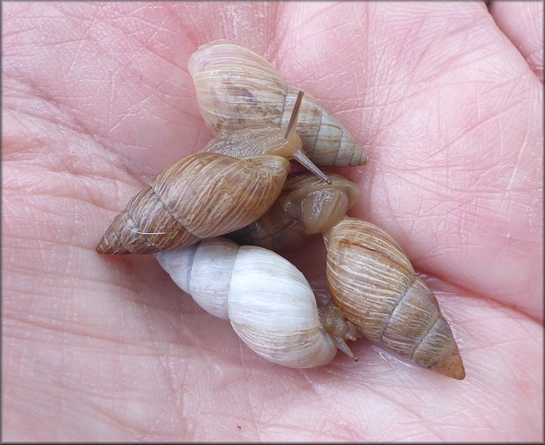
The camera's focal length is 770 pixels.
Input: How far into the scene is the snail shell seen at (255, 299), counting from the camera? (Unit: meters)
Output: 0.095 meters
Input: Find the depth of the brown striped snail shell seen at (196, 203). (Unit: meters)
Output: 0.094 meters
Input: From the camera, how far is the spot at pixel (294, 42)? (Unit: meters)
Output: 0.113 meters
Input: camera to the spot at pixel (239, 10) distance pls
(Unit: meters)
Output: 0.114 meters
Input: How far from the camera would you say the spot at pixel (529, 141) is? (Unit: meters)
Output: 0.105 meters
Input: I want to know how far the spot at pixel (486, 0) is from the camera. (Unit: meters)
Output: 0.112 meters
